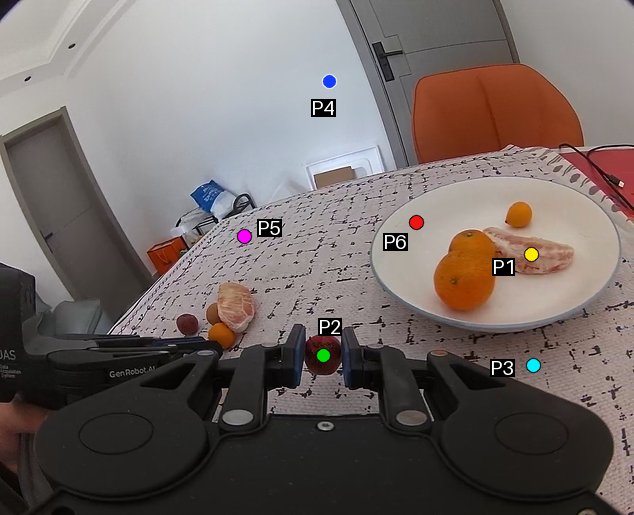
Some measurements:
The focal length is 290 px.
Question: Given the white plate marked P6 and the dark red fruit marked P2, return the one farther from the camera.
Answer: the white plate

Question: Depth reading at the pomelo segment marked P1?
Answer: roughly 0.178 m

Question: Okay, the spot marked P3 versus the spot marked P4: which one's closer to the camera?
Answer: the spot marked P3

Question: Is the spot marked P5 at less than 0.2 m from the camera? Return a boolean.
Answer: false

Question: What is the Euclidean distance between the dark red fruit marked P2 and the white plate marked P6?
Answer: roughly 0.190 m

